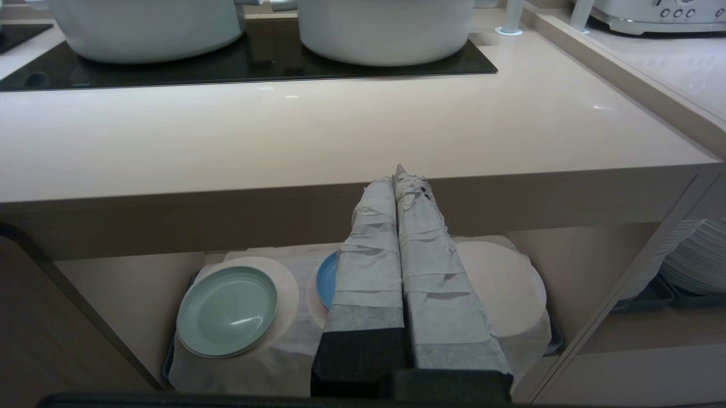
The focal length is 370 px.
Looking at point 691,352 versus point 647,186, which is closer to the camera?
point 647,186

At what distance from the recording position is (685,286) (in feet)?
2.711

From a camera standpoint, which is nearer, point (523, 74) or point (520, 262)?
point (523, 74)

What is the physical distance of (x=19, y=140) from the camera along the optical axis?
1.440 feet

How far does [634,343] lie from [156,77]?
1074 mm

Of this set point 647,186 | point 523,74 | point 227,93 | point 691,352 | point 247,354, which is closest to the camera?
point 647,186

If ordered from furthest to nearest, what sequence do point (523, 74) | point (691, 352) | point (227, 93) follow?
1. point (691, 352)
2. point (523, 74)
3. point (227, 93)

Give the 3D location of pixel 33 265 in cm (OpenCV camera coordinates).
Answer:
(-37.5, 6.6, 40.9)

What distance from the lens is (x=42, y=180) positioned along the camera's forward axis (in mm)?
380

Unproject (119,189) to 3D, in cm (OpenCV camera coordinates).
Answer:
(-25.0, -1.7, 36.7)

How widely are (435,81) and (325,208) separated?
30.4 cm

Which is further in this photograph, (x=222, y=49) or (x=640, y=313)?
(x=640, y=313)

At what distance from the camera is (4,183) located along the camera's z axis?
37.7cm

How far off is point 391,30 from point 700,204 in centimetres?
47.5

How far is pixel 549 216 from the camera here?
0.434 metres

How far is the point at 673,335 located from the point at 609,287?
37.3 centimetres

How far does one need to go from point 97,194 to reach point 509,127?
46.7cm

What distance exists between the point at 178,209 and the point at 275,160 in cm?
11.2

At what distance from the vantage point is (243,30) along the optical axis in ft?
2.292

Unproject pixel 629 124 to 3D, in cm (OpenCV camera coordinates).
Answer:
(33.9, -10.6, 46.6)

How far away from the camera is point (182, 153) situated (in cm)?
41.6

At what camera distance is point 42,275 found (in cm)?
42.3

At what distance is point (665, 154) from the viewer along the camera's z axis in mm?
415
